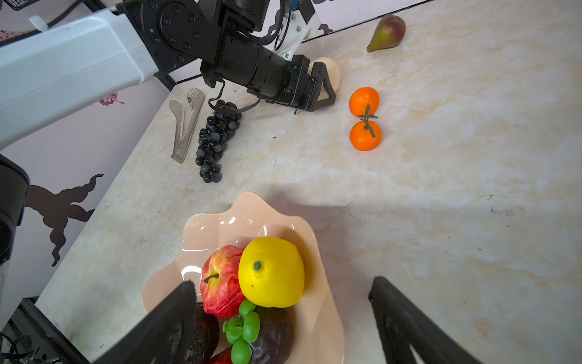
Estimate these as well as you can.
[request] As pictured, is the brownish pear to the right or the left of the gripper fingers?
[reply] right
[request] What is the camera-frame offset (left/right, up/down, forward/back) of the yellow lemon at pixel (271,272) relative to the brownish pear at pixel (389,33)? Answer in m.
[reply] 0.196 meters left, 0.307 meters down, 0.180 meters back
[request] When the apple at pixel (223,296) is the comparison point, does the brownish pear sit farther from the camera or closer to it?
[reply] farther
